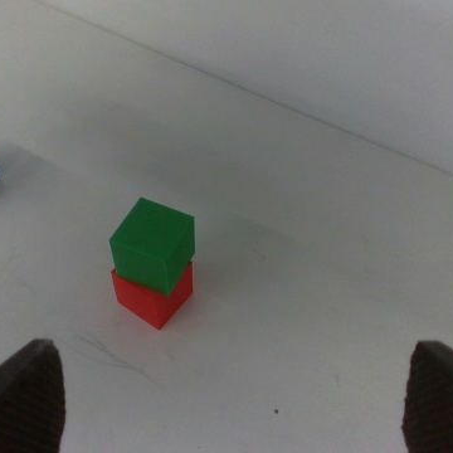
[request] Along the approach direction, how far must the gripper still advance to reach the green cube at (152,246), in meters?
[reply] Approximately 0.300 meters.
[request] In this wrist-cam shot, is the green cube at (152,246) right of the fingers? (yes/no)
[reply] No.
